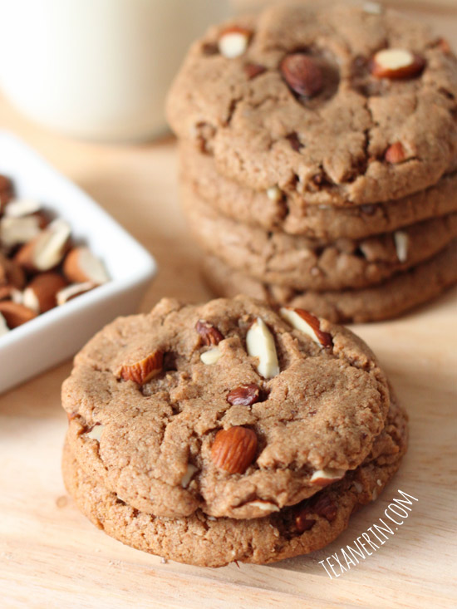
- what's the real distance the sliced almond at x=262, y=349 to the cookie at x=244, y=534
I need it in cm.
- 4.8 cm
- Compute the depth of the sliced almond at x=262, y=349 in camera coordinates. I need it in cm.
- 28.5 cm
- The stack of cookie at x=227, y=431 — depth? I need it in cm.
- 26.5 cm
